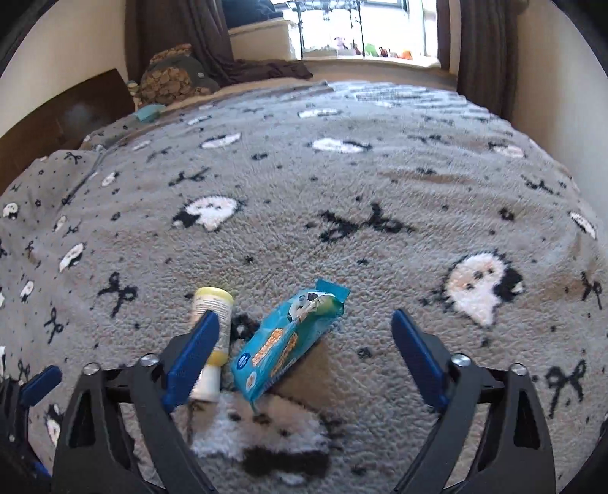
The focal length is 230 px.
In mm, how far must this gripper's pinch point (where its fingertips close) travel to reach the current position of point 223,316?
63

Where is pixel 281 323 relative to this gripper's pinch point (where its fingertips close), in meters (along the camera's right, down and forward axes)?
(-0.014, 0.008, 0.007)

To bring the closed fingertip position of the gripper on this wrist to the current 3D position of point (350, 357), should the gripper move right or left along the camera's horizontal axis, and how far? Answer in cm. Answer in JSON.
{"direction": "right", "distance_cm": 3.0}

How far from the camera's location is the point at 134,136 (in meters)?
0.685

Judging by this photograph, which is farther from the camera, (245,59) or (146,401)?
(245,59)

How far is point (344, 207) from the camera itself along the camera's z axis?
0.242 meters

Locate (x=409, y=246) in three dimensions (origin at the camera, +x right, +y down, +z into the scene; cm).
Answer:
(9.8, -0.4, 19.9)

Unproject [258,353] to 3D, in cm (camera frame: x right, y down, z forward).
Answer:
(-2.6, 6.0, 12.5)

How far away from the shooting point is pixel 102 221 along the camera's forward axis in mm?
316

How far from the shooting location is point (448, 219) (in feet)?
0.708

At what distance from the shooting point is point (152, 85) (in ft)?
3.160

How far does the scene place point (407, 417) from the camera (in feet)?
0.356

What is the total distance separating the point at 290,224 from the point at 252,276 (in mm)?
67

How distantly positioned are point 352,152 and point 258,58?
1334 mm

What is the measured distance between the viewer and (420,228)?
212 mm

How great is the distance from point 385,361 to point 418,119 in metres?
0.508

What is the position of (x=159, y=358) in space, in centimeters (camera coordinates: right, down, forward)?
(-5.5, 4.1, 7.0)

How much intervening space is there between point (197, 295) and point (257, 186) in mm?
177

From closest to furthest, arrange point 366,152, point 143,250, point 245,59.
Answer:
point 143,250
point 366,152
point 245,59

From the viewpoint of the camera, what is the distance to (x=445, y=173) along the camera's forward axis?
275 mm

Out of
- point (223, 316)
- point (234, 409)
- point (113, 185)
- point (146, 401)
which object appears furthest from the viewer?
point (113, 185)

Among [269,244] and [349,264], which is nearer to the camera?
[349,264]

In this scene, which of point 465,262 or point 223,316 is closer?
point 223,316

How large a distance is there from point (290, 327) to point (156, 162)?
1.666 feet

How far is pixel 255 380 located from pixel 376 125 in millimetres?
462

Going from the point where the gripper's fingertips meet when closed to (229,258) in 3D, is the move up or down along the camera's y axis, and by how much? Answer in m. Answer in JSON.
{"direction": "up", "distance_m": 0.028}

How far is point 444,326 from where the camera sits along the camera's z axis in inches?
5.69
